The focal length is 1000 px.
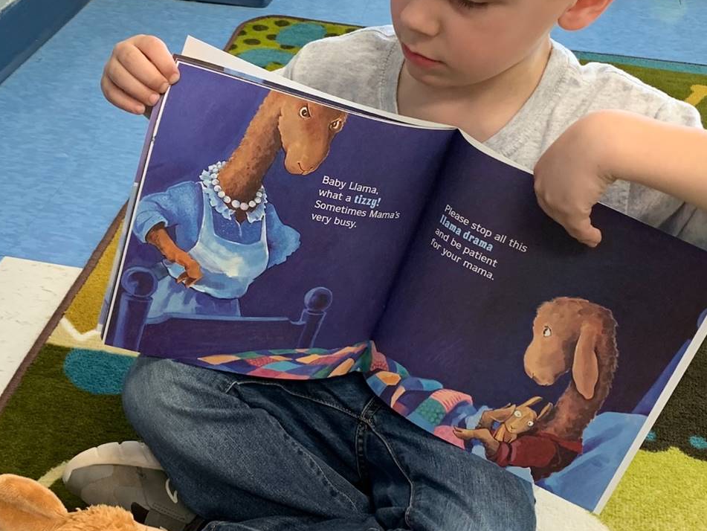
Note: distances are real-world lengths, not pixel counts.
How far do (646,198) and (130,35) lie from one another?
3.87 feet

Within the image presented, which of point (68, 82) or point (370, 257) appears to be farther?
point (68, 82)

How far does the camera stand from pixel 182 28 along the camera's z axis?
1638 millimetres

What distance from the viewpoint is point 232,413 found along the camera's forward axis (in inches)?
30.3

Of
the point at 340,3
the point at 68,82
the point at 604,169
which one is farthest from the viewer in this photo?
the point at 340,3

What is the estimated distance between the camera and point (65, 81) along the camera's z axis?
1461 mm

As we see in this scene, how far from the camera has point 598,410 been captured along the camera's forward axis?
2.17 ft

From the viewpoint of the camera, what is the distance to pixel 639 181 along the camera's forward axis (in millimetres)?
561

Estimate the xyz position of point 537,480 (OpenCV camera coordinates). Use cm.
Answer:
(13, 15, 69)

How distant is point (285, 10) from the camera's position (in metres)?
1.74

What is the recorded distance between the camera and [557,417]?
671 millimetres

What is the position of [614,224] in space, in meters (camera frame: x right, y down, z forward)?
(0.16, -0.02, 0.61)

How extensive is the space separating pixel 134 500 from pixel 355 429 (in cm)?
21

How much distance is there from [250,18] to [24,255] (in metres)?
0.74

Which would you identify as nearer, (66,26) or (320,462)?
(320,462)

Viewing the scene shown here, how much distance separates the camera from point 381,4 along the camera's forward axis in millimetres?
1807

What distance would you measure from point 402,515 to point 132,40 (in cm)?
37

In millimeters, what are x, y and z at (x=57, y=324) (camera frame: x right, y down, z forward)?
(-303, 60, 1012)

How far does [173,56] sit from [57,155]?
0.72 metres

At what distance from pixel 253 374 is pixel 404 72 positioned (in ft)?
0.84

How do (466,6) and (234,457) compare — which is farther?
(234,457)

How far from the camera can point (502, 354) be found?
664mm

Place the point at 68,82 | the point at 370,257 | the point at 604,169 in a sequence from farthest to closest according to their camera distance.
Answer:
the point at 68,82 > the point at 370,257 > the point at 604,169
